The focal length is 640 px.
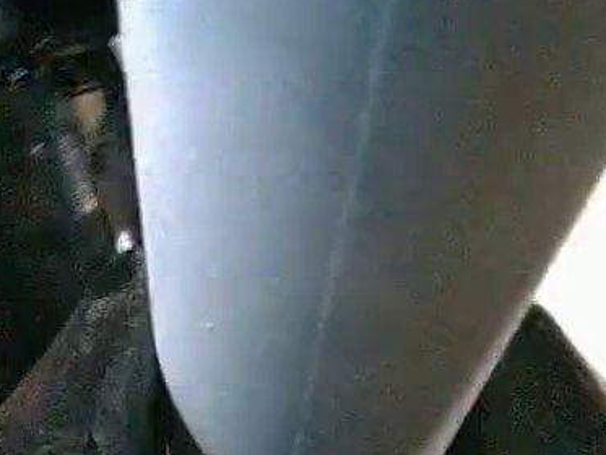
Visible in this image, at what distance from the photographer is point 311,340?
60mm

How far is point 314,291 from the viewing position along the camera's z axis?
0.057 metres

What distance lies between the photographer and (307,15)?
0.042m

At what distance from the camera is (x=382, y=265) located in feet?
0.179

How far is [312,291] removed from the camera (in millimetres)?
57

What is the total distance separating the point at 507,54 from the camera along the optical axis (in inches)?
1.72

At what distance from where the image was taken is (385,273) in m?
0.055
